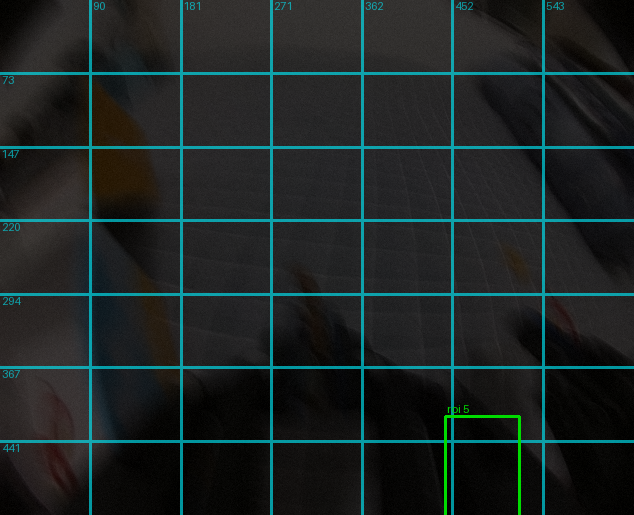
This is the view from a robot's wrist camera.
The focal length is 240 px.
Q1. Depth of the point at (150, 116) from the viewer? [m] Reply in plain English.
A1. Approximately 0.507 metres.

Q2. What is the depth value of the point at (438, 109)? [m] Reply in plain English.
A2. Roughly 0.565 metres.

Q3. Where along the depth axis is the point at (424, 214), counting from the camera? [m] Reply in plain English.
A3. Maybe 0.304 metres.

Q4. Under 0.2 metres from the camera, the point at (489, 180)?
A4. no

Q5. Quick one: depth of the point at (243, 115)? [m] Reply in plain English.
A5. I'd estimate 0.474 metres.

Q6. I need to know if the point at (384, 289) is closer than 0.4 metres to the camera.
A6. yes

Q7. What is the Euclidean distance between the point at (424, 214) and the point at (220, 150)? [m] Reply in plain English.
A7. Best guess: 0.352 metres.

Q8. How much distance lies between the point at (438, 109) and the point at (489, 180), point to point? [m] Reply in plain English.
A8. Roughly 0.339 metres.

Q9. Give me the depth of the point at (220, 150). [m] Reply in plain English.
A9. Its depth is about 0.378 metres.

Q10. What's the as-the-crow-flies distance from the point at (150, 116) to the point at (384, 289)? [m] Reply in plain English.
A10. Best guess: 0.773 metres.

